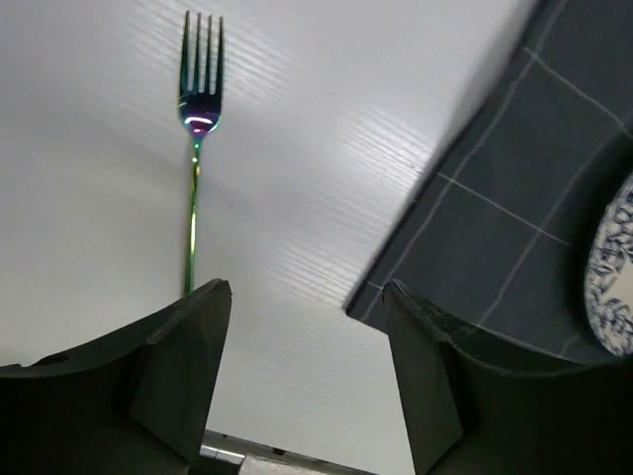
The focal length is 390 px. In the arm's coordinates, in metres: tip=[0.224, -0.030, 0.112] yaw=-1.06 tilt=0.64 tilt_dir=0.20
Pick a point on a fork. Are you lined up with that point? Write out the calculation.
Fork: pixel (199, 104)
Where the gripper would land if lowered vertically: (274, 224)
Gap right in the image ≈ -0.040 m
Gap up in the image ≈ 0.073 m
Image right, in the arm's axes = (cos(yaw), sin(yaw)) = (cos(-1.06), sin(-1.06)) = (0.489, -0.872)
Image up, in the arm's axes = (-sin(yaw), cos(yaw)) = (0.872, 0.489)
Move = gap right × image right + gap up × image up = -0.040 × (0.489, -0.872) + 0.073 × (0.872, 0.489) = (0.044, 0.071) m
New position = tip + move = (0.224, -0.030) + (0.044, 0.071) = (0.268, 0.041) m
Length of the move = √(0.044² + 0.071²) = 0.084 m
Lined up (within 0.02 m)? 0.084 ≥ 0.02, so no
